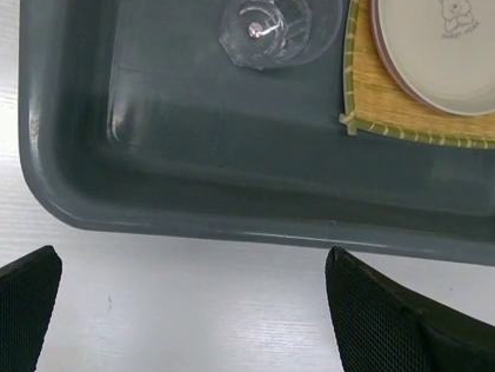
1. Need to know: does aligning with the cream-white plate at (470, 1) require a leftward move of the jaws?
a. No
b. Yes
a
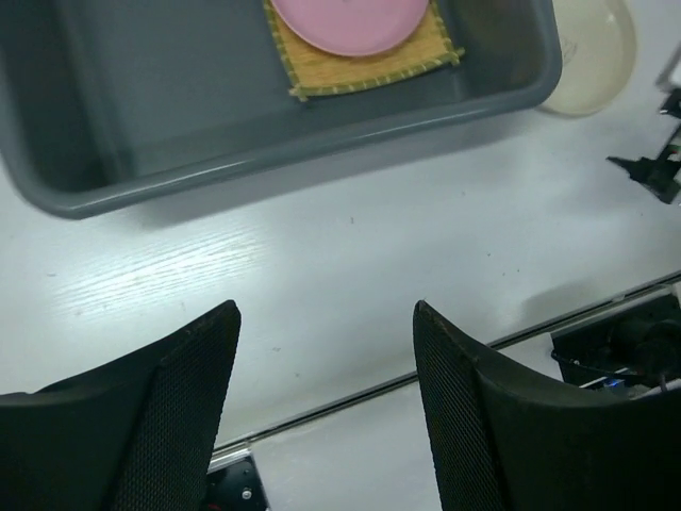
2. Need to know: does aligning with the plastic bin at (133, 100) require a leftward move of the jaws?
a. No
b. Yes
b
